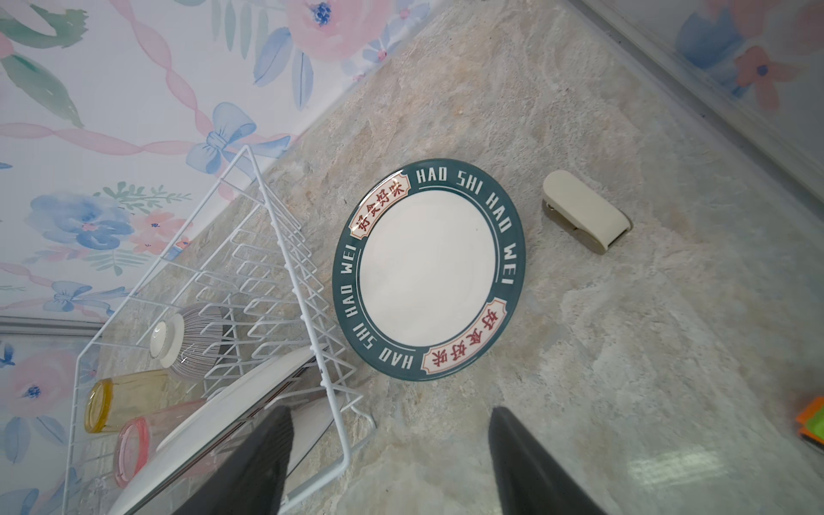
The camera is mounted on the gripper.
in the frame, does the plate at (430, 254) sit left or right of the rack at (259, 281)?
Answer:
right
Does sliding the plate at (430, 254) across to the rack at (259, 281) bring it closer to the camera or take it farther from the camera?
Answer:
farther
